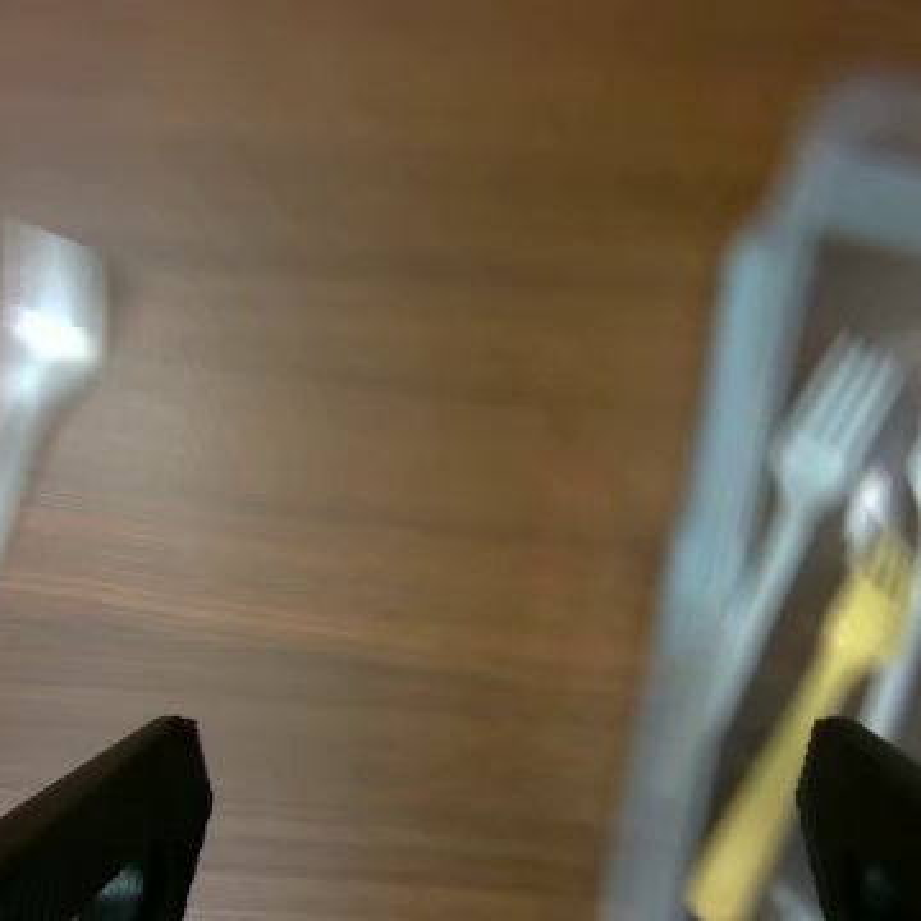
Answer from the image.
Determine whether the white plastic fork located at (827, 431) is within 0.2 meters of the end-effector fingertips. Yes or no?
no
